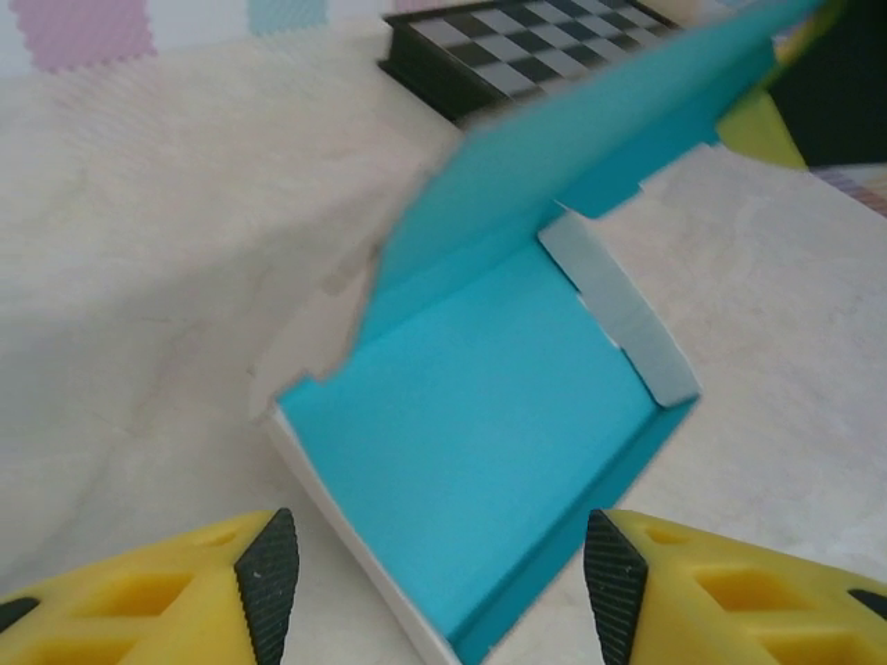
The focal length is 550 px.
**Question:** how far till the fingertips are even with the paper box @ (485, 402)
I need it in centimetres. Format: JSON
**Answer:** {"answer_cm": 15.3}

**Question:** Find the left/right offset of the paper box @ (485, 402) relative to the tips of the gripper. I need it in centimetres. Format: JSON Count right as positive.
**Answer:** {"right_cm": 2.4}

